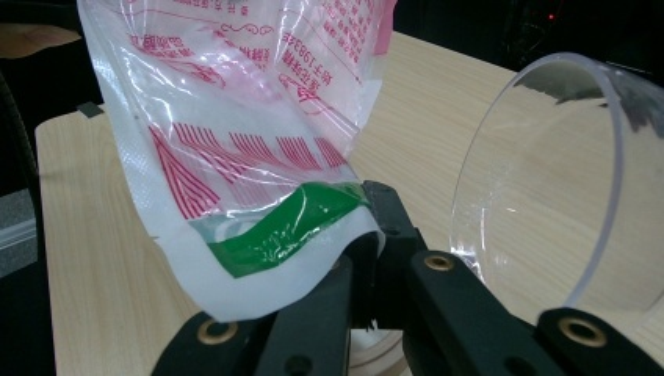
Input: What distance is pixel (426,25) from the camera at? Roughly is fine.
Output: 149cm
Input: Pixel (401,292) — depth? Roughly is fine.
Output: 8cm
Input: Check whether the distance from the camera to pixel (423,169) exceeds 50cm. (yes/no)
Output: no
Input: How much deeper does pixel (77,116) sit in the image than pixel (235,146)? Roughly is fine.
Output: 37cm
